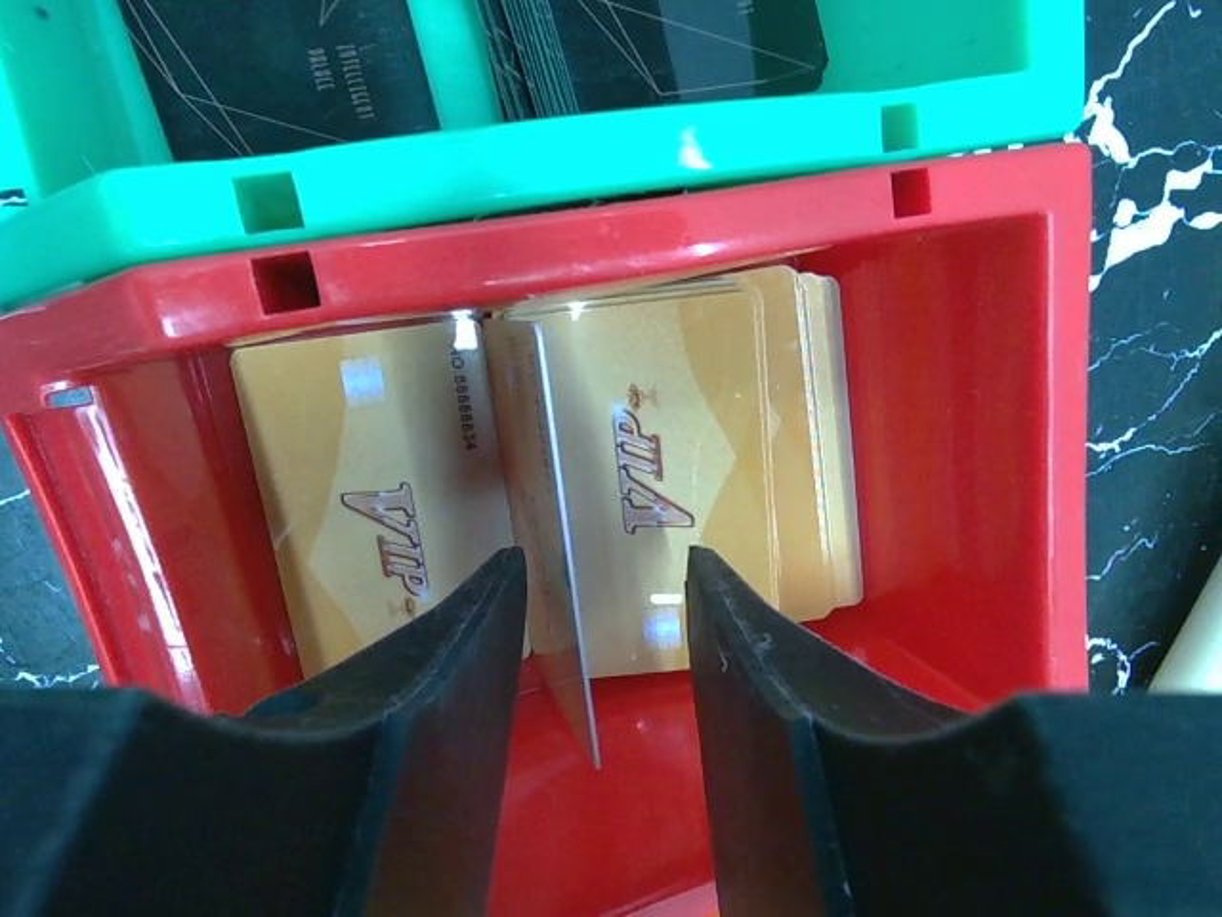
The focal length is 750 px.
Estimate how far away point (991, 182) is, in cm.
11.5
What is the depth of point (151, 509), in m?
0.125
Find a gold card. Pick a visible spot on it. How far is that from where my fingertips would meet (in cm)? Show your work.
Where the fingertips would meet: at (604, 566), depth: about 14.9 cm
Gold card: at (371, 430), depth: about 15.6 cm
Forward = object depth - fingertip depth = 15.6 - 14.9 = 0.7 cm
Right of the fingertips: about -4.9 cm
Down from the fingertips: about -2.7 cm
Total distance = sqrt(forward^2 + right^2 + down^2) = sqrt(0.7^2 + (-4.9)^2 + (-2.7)^2) = 5.6 cm
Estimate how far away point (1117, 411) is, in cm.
23.4
